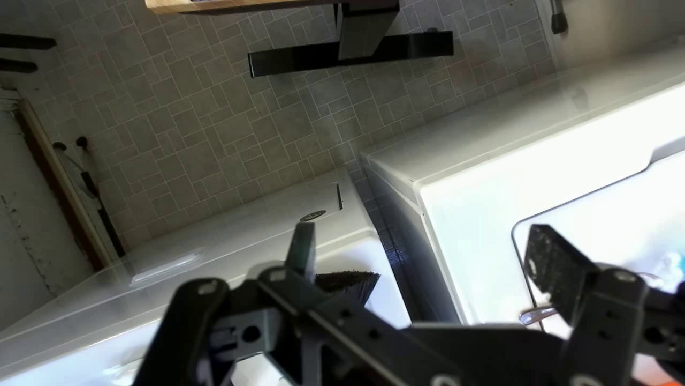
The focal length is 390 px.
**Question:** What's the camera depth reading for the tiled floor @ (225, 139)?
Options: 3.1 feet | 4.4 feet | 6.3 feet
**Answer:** 4.4 feet

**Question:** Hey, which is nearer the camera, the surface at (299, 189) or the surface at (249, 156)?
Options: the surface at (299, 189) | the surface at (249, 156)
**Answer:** the surface at (299, 189)

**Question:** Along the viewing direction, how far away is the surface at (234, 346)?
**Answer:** 0.4 feet

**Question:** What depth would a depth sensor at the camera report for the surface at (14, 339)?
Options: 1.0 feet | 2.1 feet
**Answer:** 2.1 feet

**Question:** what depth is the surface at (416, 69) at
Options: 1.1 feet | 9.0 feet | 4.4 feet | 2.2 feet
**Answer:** 4.4 feet

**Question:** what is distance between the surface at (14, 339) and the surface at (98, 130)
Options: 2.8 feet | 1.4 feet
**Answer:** 2.8 feet

